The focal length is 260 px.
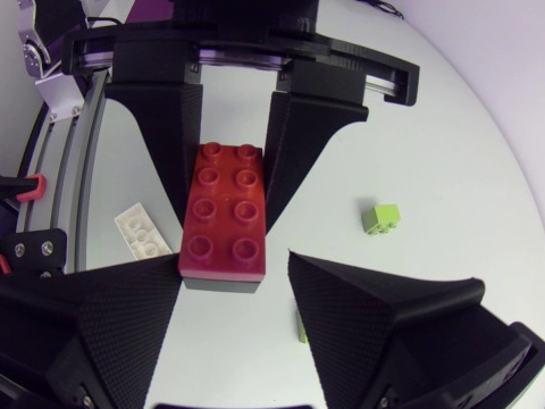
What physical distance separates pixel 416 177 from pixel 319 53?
0.304m

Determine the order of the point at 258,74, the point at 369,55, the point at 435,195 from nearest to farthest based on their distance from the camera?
the point at 369,55
the point at 435,195
the point at 258,74

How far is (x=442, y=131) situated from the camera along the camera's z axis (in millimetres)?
385

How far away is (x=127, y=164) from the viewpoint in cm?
26.6

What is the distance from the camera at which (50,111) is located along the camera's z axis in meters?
0.235

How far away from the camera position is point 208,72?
355mm

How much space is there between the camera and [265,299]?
0.229m

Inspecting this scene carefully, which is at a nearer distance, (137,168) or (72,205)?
(72,205)

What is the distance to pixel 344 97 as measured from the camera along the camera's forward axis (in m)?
0.088

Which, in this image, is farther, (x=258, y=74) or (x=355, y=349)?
(x=258, y=74)

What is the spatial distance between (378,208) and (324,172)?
8.0 centimetres

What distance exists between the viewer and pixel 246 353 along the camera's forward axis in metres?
0.205

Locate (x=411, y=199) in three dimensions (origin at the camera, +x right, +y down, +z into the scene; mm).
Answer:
(183, -5, 305)

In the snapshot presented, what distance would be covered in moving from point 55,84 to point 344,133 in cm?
38.4

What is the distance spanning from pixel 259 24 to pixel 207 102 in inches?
11.11

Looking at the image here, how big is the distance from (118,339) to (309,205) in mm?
241

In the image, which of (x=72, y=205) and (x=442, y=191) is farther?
(x=442, y=191)

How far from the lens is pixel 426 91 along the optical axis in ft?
1.435

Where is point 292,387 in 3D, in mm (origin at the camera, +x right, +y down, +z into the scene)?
(24, 169, 195)

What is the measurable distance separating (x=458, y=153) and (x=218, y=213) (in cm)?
45.3

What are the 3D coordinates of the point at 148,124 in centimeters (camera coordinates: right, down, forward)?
(-4.5, -2.9, 8.3)

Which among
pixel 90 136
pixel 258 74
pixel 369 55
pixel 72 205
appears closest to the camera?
pixel 369 55

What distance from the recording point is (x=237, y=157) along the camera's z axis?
0.377 ft
